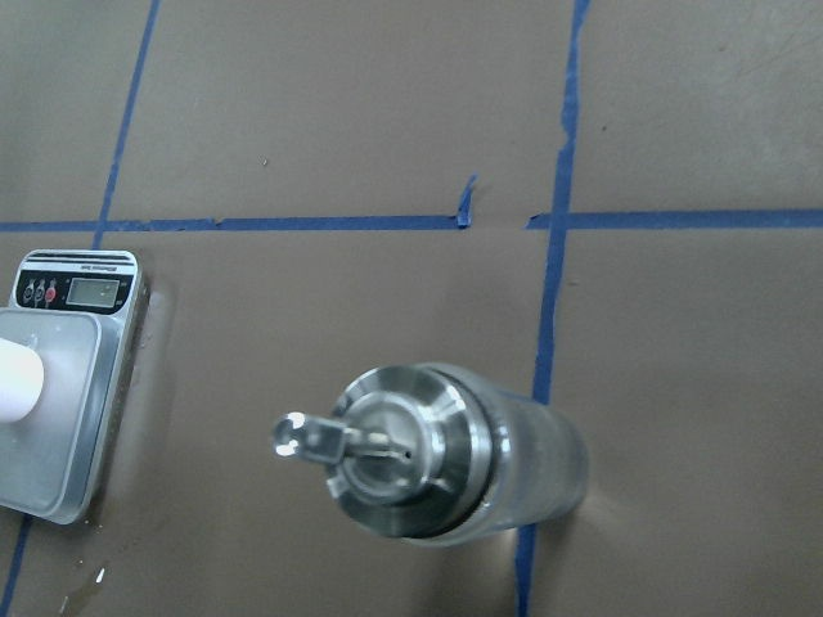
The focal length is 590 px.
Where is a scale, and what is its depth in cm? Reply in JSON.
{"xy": [75, 309], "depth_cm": 47.0}
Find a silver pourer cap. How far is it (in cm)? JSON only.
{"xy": [404, 453], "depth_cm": 16.9}
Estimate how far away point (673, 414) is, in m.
0.299
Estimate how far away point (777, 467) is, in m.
0.276
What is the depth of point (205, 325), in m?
0.438
